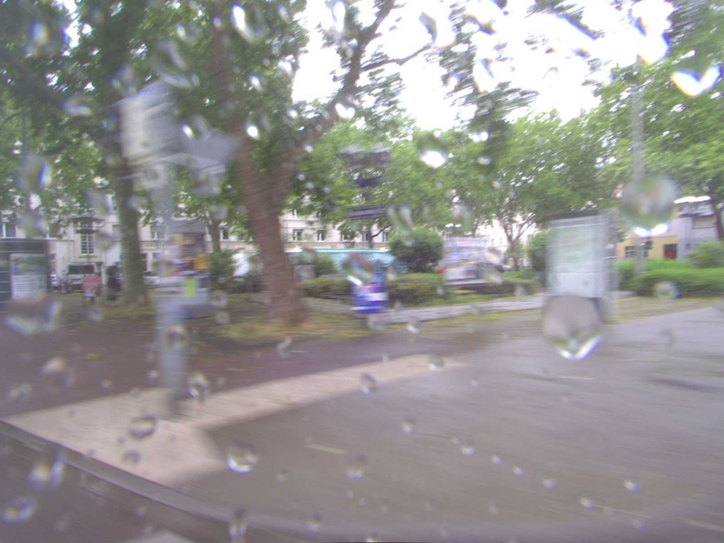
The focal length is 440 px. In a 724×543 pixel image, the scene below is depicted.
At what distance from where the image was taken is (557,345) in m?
7.32

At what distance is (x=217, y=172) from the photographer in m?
5.23

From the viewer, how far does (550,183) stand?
45796 millimetres

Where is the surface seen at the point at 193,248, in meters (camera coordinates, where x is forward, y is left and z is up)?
(13.03, 4.86, 0.64)

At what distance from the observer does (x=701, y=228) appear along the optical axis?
2181 inches

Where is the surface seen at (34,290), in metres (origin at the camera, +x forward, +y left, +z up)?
(17.73, 12.78, -0.71)

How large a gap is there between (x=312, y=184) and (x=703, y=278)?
46.5ft

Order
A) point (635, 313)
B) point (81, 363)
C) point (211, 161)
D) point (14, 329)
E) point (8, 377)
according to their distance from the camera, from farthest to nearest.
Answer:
1. point (14, 329)
2. point (635, 313)
3. point (81, 363)
4. point (8, 377)
5. point (211, 161)

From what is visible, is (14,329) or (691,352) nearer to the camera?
(691,352)

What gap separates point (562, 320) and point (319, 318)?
18.5 ft

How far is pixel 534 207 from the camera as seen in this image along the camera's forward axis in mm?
50961

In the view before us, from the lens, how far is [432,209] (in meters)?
40.1

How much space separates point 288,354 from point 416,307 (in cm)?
661

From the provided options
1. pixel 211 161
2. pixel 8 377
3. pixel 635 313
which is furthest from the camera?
pixel 635 313

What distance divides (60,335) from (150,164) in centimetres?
814

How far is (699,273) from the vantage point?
1531 centimetres

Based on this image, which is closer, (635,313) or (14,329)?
(635,313)

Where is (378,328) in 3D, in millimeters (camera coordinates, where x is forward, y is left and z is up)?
(9637, -381, -1195)

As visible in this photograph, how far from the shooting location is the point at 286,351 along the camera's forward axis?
778 cm

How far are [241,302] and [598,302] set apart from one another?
44.4ft

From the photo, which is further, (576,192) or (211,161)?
(576,192)

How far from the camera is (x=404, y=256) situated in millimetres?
29102

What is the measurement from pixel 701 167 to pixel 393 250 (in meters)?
26.8
